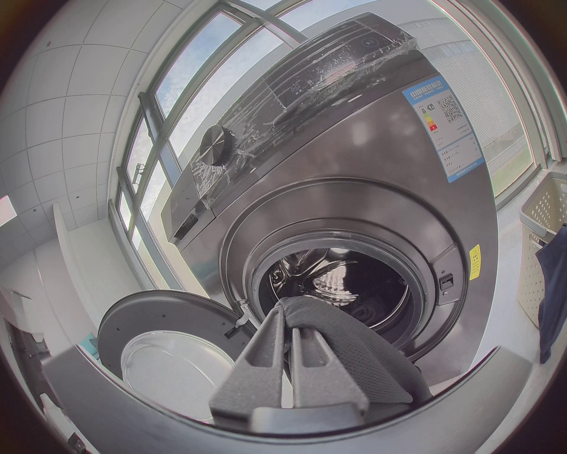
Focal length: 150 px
### How far is the control knob seen at <216, 144> located from the surface at <299, 114> (cm)? Leave out the unit.
11.7

### How much more remote from the camera is the surface at <184, 137> than the surface at <416, 214> (cm)? Leave out the unit.
109.5

### camera to the surface at <166, 316> distance pls
I need it in cm. Leave out the unit.
23.9

### Of the surface at <245, 253> and the control knob seen at <216, 144>, which one is farther from the camera?
surface at <245, 253>

### What's the depth of the surface at <299, 114> in this frame (cm)? Leave out the unit.
14.4

